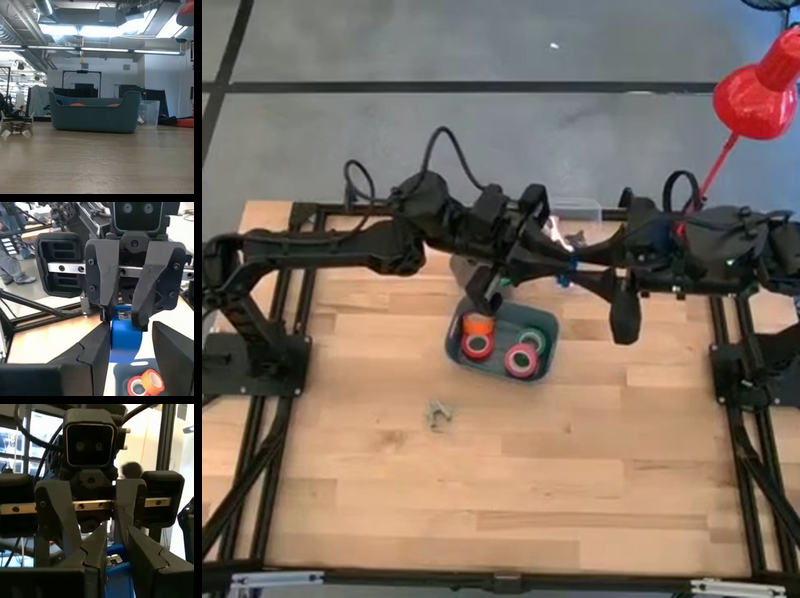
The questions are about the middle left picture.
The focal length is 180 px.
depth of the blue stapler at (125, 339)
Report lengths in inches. 4.0 in, roughly.
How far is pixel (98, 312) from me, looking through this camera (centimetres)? It's about 74.9 cm away.
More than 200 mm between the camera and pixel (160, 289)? No
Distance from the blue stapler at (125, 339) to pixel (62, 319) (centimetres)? They're about 67.3 cm apart.
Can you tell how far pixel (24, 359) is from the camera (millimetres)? Maybe 643 mm.
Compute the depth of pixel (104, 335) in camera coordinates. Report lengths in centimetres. Estimated at 8.2 cm.
